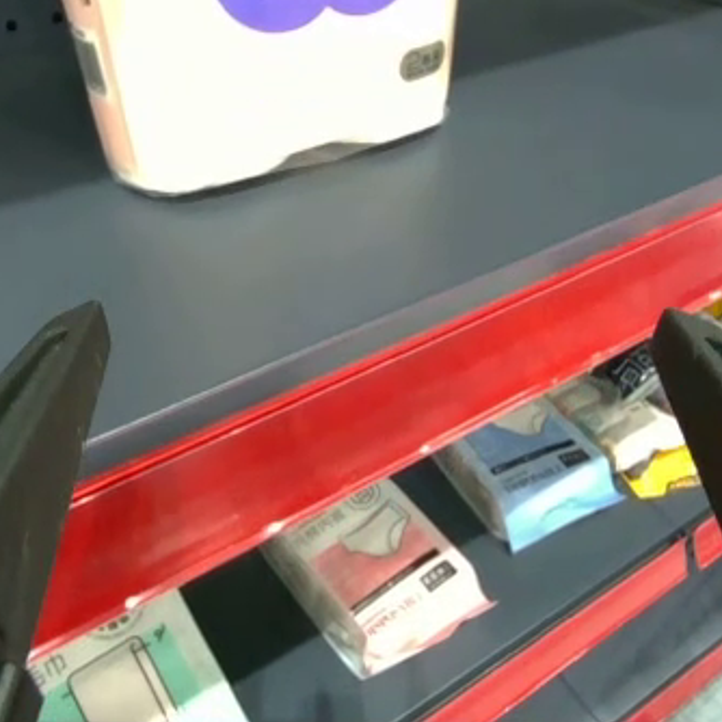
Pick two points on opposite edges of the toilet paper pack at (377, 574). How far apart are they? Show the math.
Real size ≈ 13.2 cm
Edge pixels: (313, 619), (440, 532)
Size in pixels = √((440 − 313)² + (619 − 532)²) = 154 px
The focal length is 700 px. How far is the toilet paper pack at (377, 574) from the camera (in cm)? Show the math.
Distance = focal length × real size ÷ size in pixels = 700 × 13.2 ÷ 154 = 60.0 cm
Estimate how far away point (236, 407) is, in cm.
21.3
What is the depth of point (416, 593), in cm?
58.1
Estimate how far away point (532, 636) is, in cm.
59.7
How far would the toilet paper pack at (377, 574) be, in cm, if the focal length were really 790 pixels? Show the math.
Distance = focal length × real size ÷ size in pixels = 790 × 13.2 ÷ 154 = 67.7 cm
